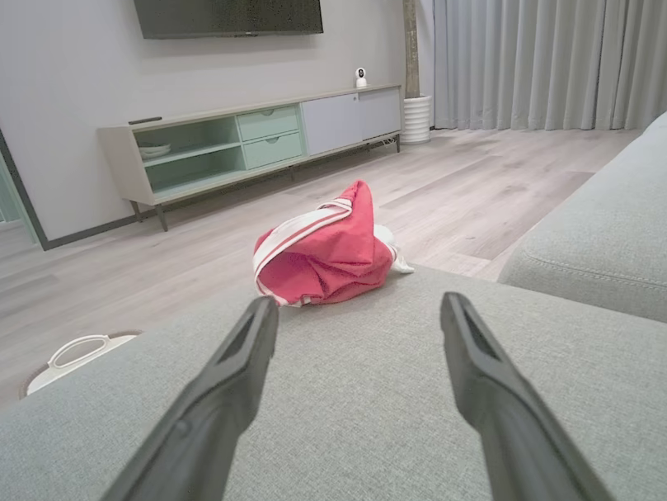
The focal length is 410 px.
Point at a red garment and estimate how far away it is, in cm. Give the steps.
Position in the image: (321, 257)
Endpoints: (256, 280), (374, 231)
Span in pixels = √((374 - 256)² + (280 - 231)²) = 128 px
Physical span ≈ 13.0 cm
Distance from the camera = focal length × physical span / span in pixels = 410 × 13.0 / 128 = 41.6 cm
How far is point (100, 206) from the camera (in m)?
2.11
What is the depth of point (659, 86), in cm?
289.9
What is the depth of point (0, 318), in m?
1.37
